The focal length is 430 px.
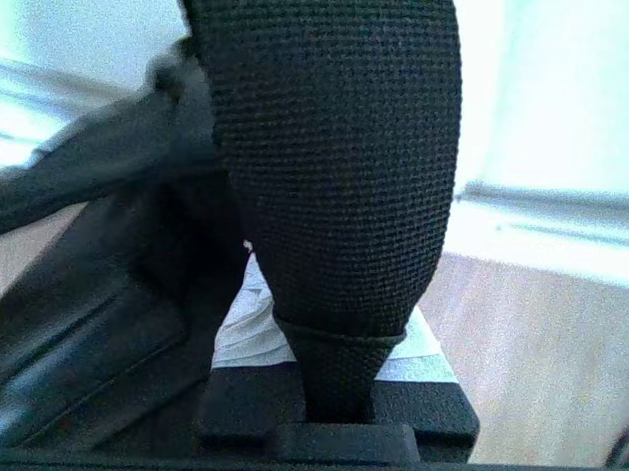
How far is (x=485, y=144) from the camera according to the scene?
78.5 cm

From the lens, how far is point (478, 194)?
2.601ft

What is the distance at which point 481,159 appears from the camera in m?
0.788

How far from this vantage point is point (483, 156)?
78.6 centimetres

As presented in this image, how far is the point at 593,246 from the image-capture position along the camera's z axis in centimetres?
66.9

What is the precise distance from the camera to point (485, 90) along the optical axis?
30.42 inches

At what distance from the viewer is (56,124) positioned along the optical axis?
41.3cm
